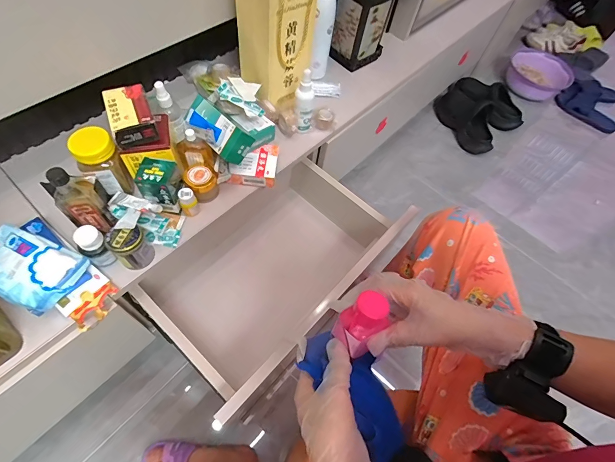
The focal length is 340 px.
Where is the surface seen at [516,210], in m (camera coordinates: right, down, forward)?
(0.672, -0.067, 1.079)

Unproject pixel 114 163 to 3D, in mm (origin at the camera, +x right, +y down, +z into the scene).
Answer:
(-310, -108, 539)

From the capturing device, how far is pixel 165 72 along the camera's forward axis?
0.733 meters

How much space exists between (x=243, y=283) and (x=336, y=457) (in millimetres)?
528

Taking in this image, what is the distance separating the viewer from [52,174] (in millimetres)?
427

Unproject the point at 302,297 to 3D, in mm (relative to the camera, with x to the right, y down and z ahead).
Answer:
(-12, 159, 804)

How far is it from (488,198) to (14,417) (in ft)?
4.435

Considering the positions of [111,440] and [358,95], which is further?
[358,95]

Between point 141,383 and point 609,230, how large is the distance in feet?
4.866

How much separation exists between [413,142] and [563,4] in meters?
1.190

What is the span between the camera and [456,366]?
445mm

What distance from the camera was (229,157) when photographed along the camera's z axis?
1.851 feet

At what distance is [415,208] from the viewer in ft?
2.198

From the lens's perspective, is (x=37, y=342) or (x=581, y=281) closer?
(x=37, y=342)

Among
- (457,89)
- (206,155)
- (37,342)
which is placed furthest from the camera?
(457,89)

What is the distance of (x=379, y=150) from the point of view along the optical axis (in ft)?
3.979

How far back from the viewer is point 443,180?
3.734 feet

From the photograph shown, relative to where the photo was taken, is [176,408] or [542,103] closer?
[176,408]

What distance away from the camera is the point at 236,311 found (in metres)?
0.752

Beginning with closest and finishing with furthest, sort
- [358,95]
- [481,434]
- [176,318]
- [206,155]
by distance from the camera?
[481,434] < [206,155] < [176,318] < [358,95]

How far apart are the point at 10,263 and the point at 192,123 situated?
338 mm

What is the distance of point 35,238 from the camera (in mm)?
484

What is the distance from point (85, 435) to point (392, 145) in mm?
1199
